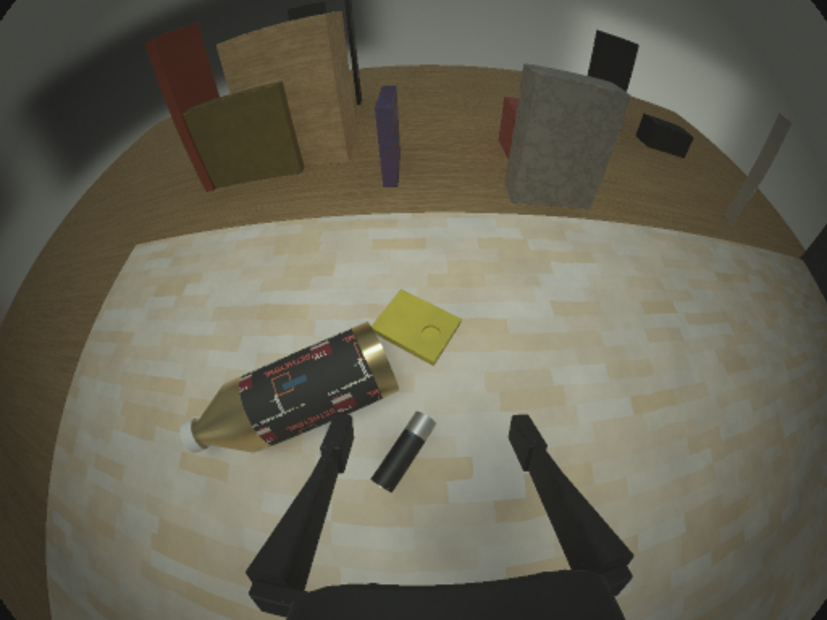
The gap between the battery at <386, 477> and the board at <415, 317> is 0.05 m.
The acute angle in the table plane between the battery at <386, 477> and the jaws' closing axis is 59°.
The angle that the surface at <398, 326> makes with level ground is 0°.
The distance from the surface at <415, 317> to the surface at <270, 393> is 0.16 m.
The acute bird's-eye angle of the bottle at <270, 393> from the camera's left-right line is 27°.
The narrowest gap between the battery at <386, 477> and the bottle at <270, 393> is 0.02 m.
